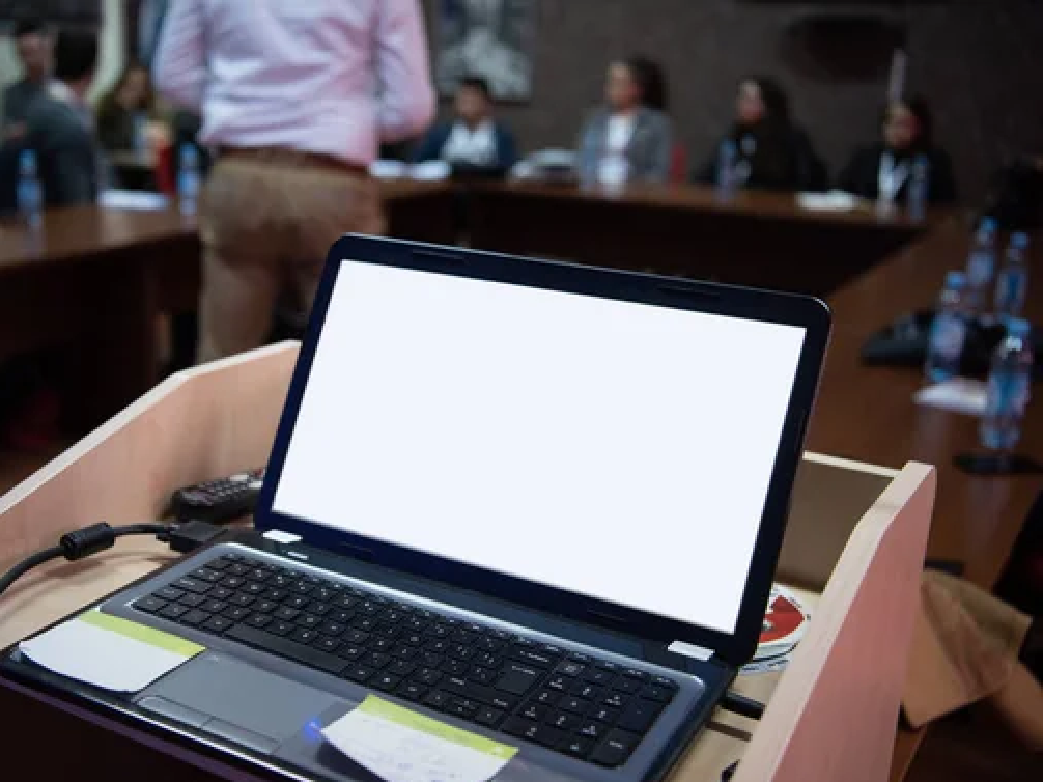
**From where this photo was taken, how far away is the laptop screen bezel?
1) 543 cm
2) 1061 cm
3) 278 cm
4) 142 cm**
4

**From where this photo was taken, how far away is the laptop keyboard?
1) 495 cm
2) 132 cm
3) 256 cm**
2

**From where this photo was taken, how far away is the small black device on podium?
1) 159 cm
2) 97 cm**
1

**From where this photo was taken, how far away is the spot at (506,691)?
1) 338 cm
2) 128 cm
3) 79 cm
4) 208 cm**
2

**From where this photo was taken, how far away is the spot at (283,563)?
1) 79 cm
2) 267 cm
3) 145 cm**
3

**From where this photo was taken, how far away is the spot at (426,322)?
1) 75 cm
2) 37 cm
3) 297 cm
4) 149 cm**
4

